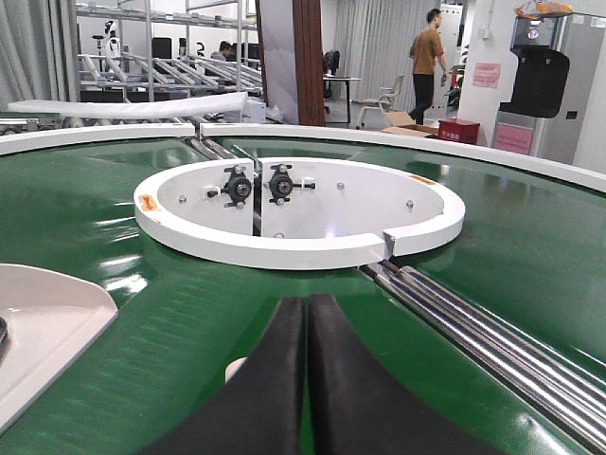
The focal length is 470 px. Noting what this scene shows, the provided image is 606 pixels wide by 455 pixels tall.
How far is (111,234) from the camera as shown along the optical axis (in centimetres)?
76.1

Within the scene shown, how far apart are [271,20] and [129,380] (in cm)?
205.6

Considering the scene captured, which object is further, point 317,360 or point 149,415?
point 149,415

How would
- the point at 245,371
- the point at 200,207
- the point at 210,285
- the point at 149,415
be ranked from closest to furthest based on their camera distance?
the point at 245,371
the point at 149,415
the point at 210,285
the point at 200,207

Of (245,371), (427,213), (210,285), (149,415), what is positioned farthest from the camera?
(427,213)

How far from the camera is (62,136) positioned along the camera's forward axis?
4.306ft

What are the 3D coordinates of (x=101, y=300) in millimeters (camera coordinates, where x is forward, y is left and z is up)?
(543, 235, -104)

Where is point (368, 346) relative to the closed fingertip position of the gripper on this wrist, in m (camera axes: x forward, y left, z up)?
(0.397, -0.070, -0.119)

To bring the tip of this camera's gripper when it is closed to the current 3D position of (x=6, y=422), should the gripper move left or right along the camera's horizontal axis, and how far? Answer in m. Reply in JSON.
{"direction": "left", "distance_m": 0.245}

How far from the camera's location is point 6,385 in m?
0.422

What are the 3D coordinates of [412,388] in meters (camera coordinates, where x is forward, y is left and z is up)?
(0.457, -0.104, -0.172)

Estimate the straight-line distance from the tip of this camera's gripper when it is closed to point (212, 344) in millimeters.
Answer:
410

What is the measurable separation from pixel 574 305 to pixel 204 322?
0.489 m

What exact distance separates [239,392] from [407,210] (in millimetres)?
1043

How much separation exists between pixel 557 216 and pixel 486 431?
73.8cm

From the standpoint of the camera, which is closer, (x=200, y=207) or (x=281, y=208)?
(x=200, y=207)

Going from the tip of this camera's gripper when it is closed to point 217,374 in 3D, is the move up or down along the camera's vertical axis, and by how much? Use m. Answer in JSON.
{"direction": "down", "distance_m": 0.130}

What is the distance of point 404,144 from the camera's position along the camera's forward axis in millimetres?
1665

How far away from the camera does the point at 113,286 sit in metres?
0.604

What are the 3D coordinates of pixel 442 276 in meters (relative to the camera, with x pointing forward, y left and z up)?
(0.704, -0.206, -0.097)

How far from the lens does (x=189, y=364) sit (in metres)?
0.470

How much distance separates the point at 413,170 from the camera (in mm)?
1347

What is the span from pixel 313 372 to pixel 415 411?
0.034m

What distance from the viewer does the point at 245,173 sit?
1124 mm

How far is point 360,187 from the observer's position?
3.840 ft

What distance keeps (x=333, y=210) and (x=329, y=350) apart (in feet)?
3.633

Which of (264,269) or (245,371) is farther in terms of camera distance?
(264,269)
